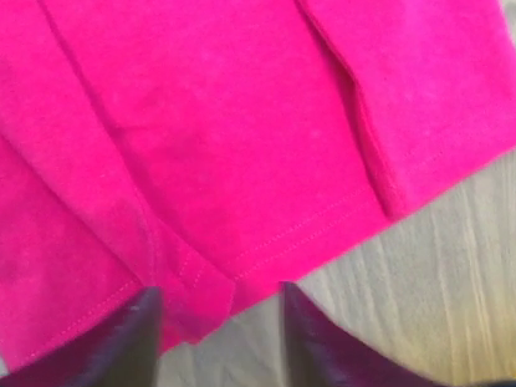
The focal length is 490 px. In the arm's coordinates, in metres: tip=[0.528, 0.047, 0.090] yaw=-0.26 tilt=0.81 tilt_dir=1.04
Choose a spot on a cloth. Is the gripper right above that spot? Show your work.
Cloth: at (190, 111)
Where the gripper would land: (189, 265)
Error right in the picture ≈ 0.001 m
Error up in the picture ≈ 0.061 m
Picture right, in the arm's axes = (cos(yaw), sin(yaw)) = (cos(-0.26), sin(-0.26)) = (0.966, -0.257)
Picture up, in the arm's axes = (-sin(yaw), cos(yaw)) = (0.257, 0.966)
Move = error right × picture right + error up × picture up = 0.001 × (0.966, -0.257) + 0.061 × (0.257, 0.966) = (0.017, 0.059) m
Goal = tip + move = (0.528, 0.047) + (0.017, 0.059) = (0.545, 0.106) m
Length of the move = √(0.017² + 0.059²) = 0.061 m
Lined up (within 0.02 m)? 0.061 ≥ 0.02, so no
